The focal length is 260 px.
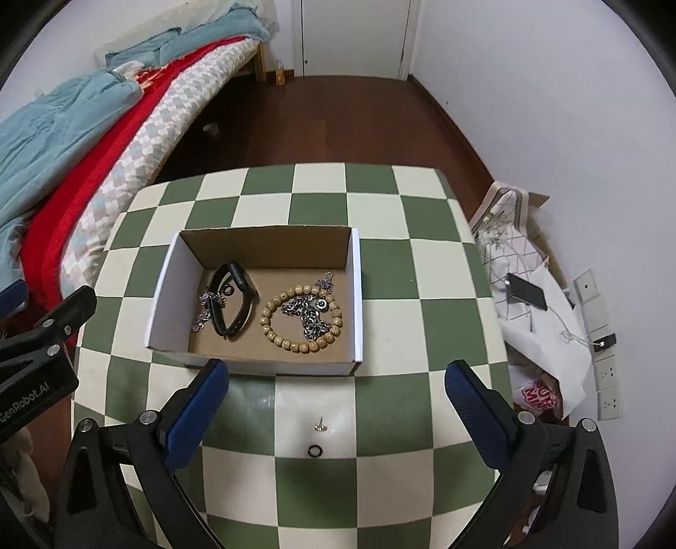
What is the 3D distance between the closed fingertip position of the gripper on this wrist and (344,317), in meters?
0.135

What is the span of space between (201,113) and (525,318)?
2037mm

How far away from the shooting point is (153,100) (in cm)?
48.6

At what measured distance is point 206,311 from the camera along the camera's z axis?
0.260 metres

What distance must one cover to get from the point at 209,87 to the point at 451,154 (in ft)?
3.844

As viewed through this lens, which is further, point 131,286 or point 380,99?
point 380,99

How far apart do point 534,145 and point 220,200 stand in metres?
1.012

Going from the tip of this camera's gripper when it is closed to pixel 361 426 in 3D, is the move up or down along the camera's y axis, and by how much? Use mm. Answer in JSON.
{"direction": "down", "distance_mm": 94}

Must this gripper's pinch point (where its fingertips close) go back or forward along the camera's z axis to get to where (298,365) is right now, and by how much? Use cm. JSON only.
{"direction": "forward", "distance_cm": 5.3}

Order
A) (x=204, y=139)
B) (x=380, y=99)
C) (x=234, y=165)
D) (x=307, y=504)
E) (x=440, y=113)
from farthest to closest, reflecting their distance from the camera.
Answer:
1. (x=380, y=99)
2. (x=440, y=113)
3. (x=204, y=139)
4. (x=234, y=165)
5. (x=307, y=504)

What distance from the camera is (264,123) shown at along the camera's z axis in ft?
3.981

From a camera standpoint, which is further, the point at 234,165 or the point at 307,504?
the point at 234,165

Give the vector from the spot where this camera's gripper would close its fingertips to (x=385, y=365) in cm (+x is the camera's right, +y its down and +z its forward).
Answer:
(4.8, 4.0, 11.6)

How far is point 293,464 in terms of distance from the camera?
0.199m

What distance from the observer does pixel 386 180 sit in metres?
0.361

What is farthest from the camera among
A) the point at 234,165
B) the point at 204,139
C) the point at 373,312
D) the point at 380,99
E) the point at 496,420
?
the point at 380,99

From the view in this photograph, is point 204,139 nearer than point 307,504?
No

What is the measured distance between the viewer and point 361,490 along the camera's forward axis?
0.620 feet

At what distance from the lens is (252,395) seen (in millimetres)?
227

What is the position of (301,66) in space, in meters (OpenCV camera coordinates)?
(-0.281, -1.767, 1.509)

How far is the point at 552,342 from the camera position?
0.454 m

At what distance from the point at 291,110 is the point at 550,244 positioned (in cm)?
149.6

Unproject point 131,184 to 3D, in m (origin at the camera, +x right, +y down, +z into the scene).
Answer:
(-0.431, -0.216, 0.391)

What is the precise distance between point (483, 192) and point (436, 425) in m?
1.162

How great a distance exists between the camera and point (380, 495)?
0.186 metres

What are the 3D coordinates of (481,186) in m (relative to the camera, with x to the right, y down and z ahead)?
(0.699, -0.482, 1.044)

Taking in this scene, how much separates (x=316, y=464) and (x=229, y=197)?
354 mm
